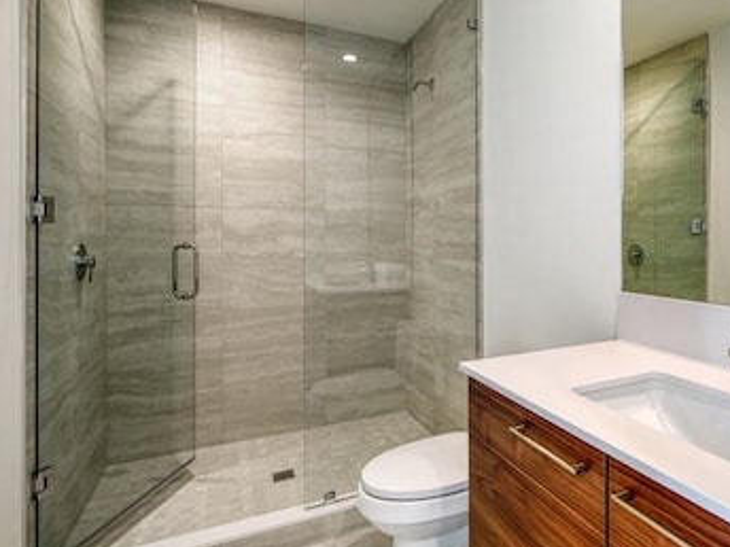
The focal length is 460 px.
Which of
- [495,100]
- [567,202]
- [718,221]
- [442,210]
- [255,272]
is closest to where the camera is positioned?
[718,221]

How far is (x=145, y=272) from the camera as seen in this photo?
9.48 ft

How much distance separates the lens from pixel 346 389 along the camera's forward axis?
2554mm

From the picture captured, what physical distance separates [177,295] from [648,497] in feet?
8.86

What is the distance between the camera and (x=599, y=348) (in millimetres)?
1306

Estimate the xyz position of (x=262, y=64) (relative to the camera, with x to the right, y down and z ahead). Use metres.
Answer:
(-0.57, -1.32, 2.96)

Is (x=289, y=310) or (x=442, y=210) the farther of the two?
(x=289, y=310)

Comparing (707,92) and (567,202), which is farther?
(567,202)

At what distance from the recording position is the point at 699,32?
1089 millimetres

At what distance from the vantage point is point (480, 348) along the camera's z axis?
2256mm

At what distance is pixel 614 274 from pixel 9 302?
1916 millimetres

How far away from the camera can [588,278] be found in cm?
149

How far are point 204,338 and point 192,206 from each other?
78 cm

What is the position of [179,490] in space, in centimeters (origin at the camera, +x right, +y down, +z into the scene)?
(-81, 102, 260)

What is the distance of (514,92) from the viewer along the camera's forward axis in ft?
6.09

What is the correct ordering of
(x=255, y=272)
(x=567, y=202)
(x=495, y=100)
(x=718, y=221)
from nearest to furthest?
(x=718, y=221) → (x=567, y=202) → (x=495, y=100) → (x=255, y=272)

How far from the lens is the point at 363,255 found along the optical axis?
8.09ft

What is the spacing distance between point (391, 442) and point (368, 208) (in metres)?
1.19

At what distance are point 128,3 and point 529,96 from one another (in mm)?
2267

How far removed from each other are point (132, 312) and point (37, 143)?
121 centimetres

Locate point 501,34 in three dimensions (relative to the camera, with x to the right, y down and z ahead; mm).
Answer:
(650, -1109, 1936)

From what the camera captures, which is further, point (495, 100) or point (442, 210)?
point (442, 210)

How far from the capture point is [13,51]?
1685 mm
